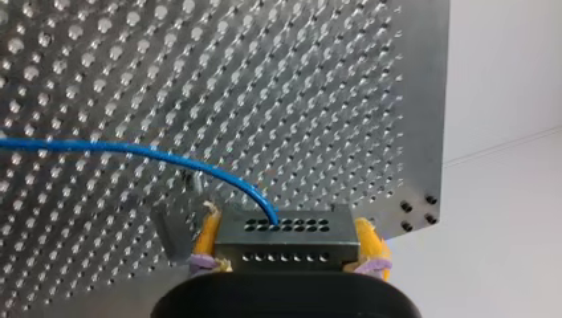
In this photo, of the spot at pixel [207, 154] and the metal connector at [285, 235], the one closer to the camera is the metal connector at [285, 235].
Comparing the spot at pixel [139, 135] and the spot at pixel [183, 243], the smaller distance from the camera belongs to the spot at pixel [183, 243].
Between the spot at pixel [329, 70] and the spot at pixel [467, 65], the object deeper in the scene is the spot at pixel [467, 65].
The distance from the camera to the spot at pixel [452, 212] is 1016 mm.
The z-distance from the camera to the spot at pixel [481, 195] is 1047 mm.
The direct distance between the spot at pixel [139, 135] and the metal connector at [285, 235] works out to 246 mm.
